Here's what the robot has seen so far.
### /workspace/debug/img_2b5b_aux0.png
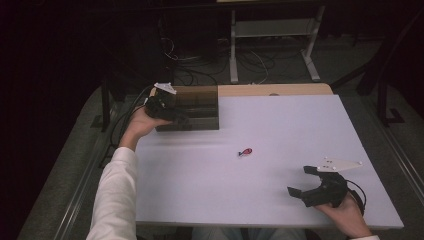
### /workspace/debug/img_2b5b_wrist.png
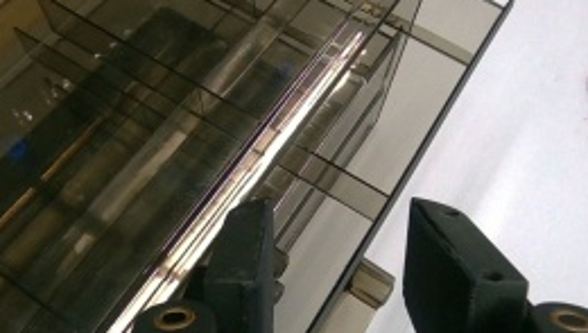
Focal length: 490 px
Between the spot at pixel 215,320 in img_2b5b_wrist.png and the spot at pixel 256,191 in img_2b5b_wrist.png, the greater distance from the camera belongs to the spot at pixel 256,191 in img_2b5b_wrist.png.
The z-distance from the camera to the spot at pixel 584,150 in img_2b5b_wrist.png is 10.1 in.
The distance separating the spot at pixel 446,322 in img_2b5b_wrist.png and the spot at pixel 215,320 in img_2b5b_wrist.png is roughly 1.5 in.
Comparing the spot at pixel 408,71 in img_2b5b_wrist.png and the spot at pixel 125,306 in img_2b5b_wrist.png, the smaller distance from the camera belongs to the spot at pixel 125,306 in img_2b5b_wrist.png.
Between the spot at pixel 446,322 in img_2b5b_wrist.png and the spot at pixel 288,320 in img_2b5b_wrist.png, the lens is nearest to the spot at pixel 446,322 in img_2b5b_wrist.png.
